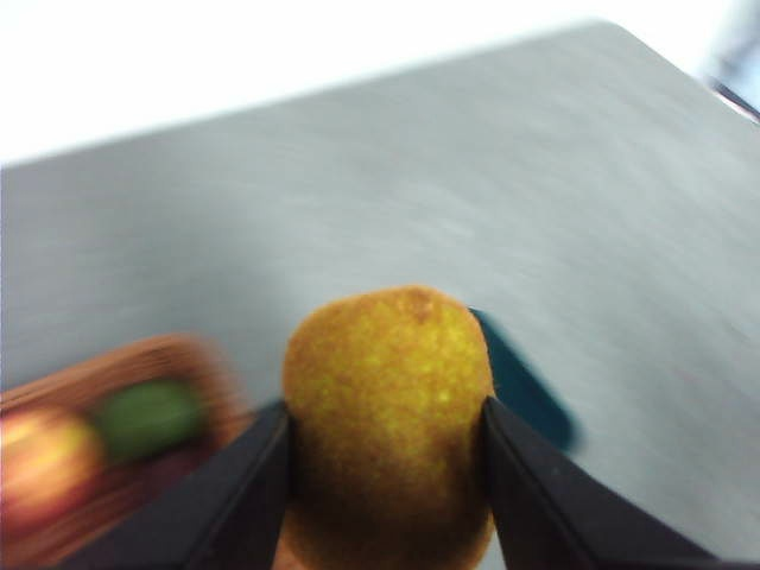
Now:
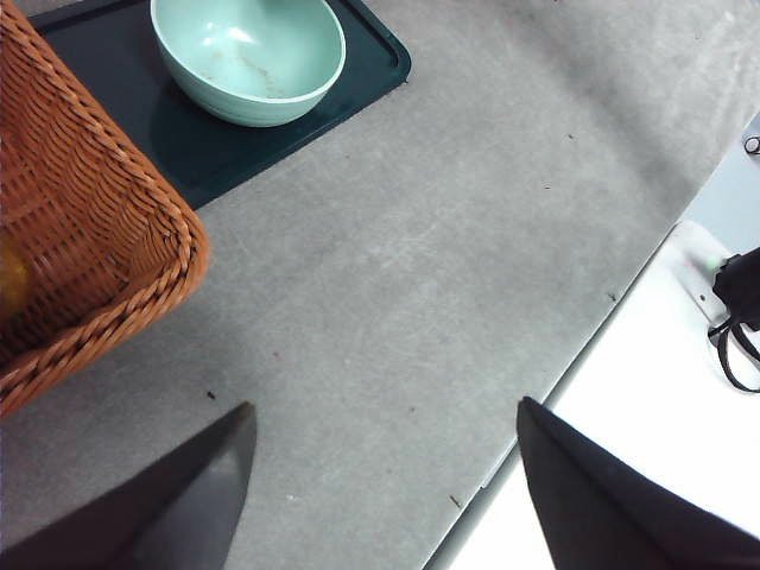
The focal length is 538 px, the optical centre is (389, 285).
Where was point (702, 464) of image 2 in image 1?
out of view
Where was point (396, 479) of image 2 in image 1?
out of view
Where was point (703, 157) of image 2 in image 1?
out of view
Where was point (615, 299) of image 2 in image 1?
out of view
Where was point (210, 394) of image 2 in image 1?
out of view
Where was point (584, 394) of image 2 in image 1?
out of view
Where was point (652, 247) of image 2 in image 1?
out of view
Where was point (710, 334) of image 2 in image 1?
out of view
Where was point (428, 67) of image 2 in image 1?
[597, 435]
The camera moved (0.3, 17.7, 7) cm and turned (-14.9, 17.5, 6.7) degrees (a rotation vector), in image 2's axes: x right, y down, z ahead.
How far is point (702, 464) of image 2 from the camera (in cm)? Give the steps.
In image 1: out of view, so can't triangulate
Estimated depth ≈ 40.9 cm
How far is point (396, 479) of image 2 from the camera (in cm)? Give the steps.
In image 1: out of view, so can't triangulate
Estimated depth ≈ 32.2 cm
